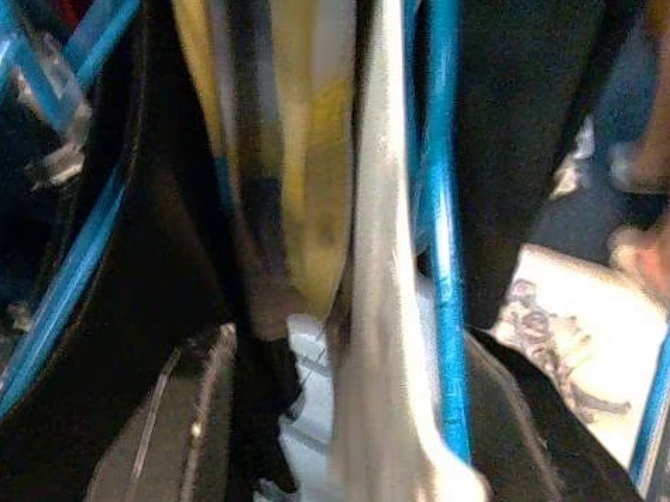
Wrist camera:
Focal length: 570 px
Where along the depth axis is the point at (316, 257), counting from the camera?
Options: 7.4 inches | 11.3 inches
7.4 inches
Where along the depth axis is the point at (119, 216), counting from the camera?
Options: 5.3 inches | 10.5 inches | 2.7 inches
5.3 inches
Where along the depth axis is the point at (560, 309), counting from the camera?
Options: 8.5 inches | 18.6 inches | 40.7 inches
40.7 inches
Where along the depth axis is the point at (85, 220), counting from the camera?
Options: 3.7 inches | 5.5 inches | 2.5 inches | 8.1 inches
5.5 inches
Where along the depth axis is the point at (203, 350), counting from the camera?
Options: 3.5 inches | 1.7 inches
3.5 inches
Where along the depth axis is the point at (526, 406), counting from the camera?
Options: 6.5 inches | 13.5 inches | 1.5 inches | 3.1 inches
3.1 inches
